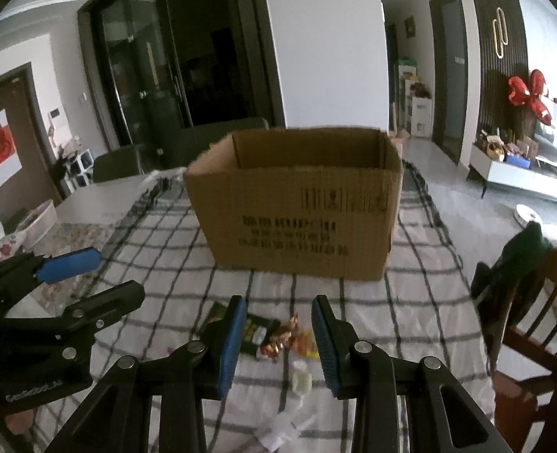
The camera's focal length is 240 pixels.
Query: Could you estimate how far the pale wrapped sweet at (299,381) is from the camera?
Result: 18.9 cm
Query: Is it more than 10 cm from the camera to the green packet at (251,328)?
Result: yes
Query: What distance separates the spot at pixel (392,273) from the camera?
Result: 28.3 cm
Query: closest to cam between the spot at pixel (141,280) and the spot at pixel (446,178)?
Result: the spot at pixel (141,280)
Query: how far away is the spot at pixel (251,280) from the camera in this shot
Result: 30.9 cm
